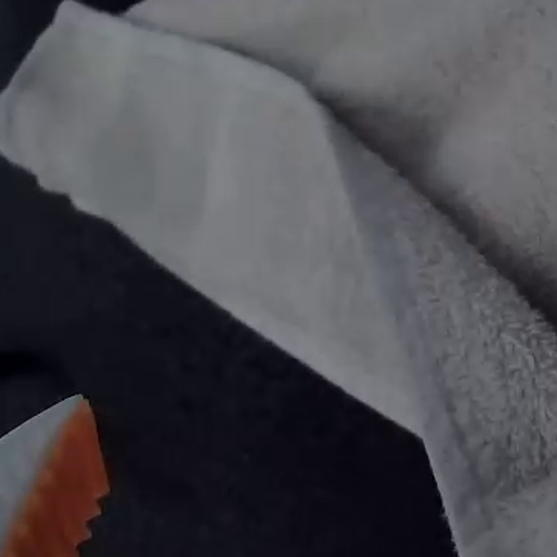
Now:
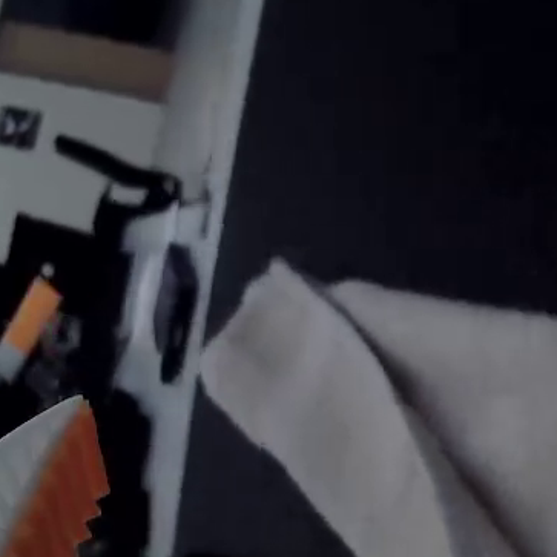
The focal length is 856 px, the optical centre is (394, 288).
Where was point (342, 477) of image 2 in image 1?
[154, 190]
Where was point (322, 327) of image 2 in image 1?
[123, 44]
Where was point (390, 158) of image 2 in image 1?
out of view
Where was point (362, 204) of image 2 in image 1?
out of view
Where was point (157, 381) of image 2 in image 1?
out of view
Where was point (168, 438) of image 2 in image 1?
out of view
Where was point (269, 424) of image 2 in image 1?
[67, 160]
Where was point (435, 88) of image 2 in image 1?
out of view
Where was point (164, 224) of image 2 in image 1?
out of view
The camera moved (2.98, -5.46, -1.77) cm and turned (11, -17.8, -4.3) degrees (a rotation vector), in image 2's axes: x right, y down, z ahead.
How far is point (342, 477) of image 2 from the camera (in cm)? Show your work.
Same point in image 1: (154, 190)
Lens distortion: too large to triangulate
Depth ~ 33.1 cm
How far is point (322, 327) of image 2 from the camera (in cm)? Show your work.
Same point in image 1: (123, 44)
Lens distortion: too large to triangulate
Depth ~ 35.9 cm
